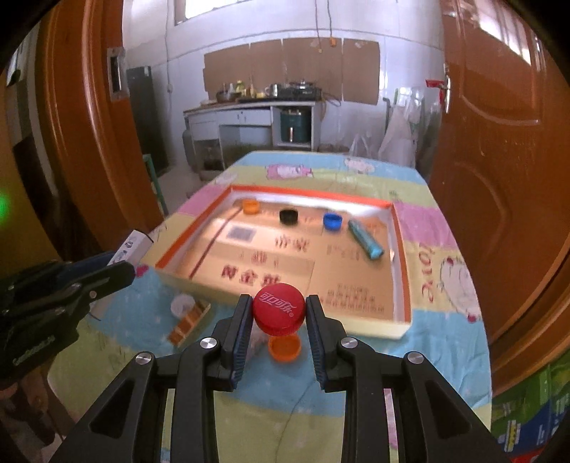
Could you estimate how far pixel (x=458, y=289) is from the camera, in mm? around 226 millimeters
If you measured from the camera, would pixel (x=305, y=108) or pixel (x=324, y=343) be closer? pixel (x=324, y=343)
Which one is more in the foreground, pixel (x=344, y=233) or pixel (x=171, y=374)? pixel (x=171, y=374)
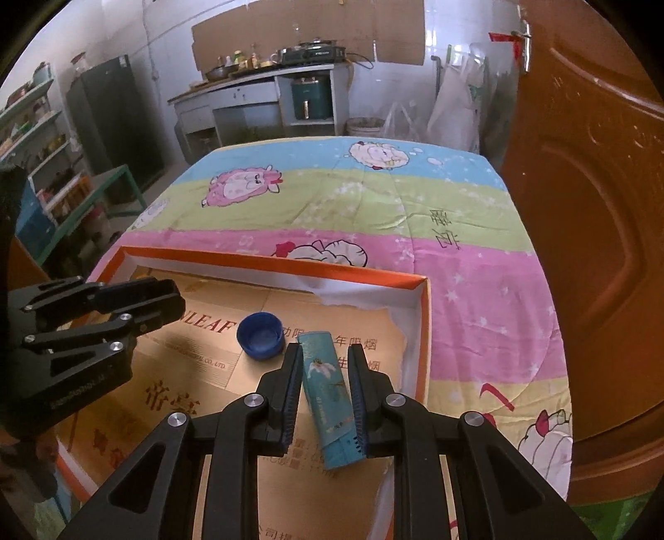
Could you estimate how far pixel (x=542, y=209) is from the camera, in mm? around 452 millimeters
If you measured from the camera, would pixel (x=493, y=420) or pixel (x=376, y=495) be closer? pixel (x=376, y=495)
Which one is more in the foreground, pixel (x=266, y=73) or pixel (x=454, y=310)? pixel (x=454, y=310)
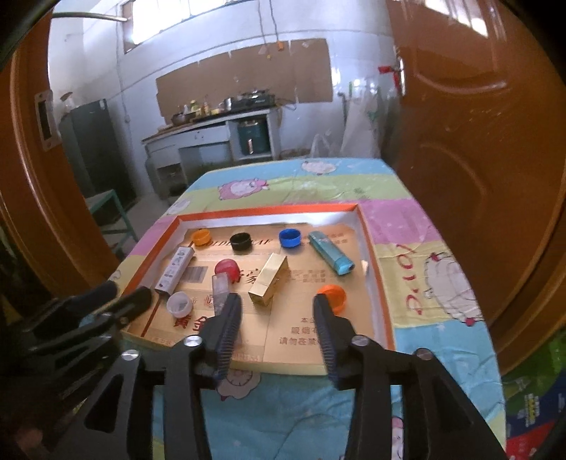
Could you estimate how far pixel (x=131, y=168) is from the camera, in mm? around 2257 millimeters
If you measured from the camera, would pixel (x=143, y=343) or pixel (x=214, y=365) be closer? pixel (x=214, y=365)
Which one is more in the foreground, pixel (x=296, y=215) or pixel (x=290, y=312)? pixel (x=290, y=312)
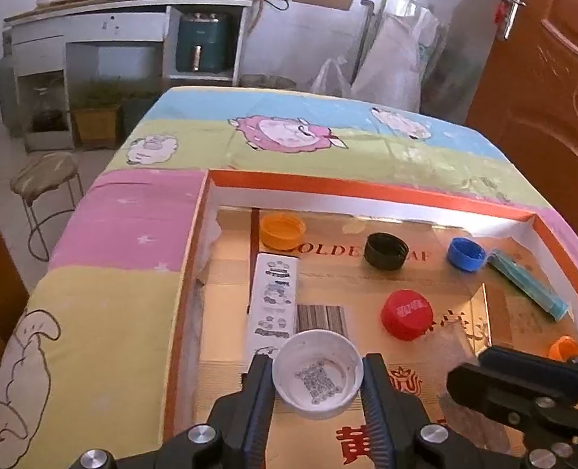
Could you estimate how far pixel (x=223, y=232) is from the camera, in mm? around 247 millimeters
If you measured from the camera, would pixel (x=431, y=1) or pixel (x=323, y=219) be closer? pixel (x=323, y=219)
Which one is more in the foreground, pixel (x=60, y=294) or pixel (x=345, y=37)? pixel (x=60, y=294)
